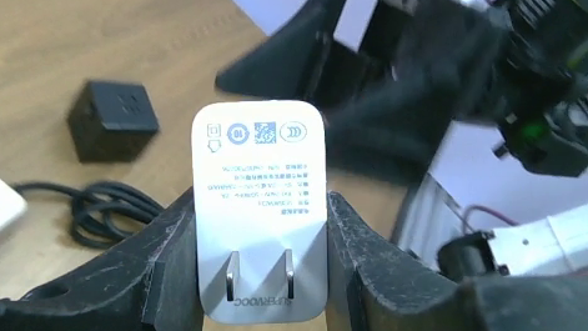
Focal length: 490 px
Q: xyz of the white charger relative to the camera, in centimetres, axes x forward, y right, z up.
A: [12.0, -0.7, -0.1]
